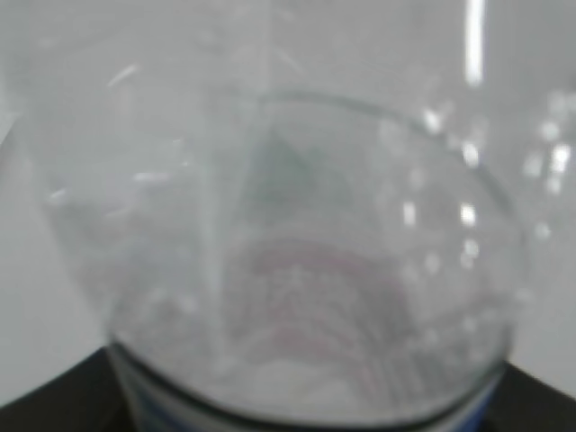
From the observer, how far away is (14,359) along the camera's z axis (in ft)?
1.161

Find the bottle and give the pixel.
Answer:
[288, 234]

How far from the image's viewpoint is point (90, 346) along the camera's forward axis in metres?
0.363

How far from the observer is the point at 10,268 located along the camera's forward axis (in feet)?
1.325

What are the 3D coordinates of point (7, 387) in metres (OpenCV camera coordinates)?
(-0.217, 0.145, 0.341)

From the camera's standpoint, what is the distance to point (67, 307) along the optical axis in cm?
38.3

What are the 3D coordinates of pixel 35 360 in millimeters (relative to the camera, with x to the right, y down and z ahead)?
(-203, 128, 355)

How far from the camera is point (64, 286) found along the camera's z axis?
0.394 metres

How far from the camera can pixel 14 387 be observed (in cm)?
34.1

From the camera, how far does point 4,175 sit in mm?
455

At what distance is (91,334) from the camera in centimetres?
36.9
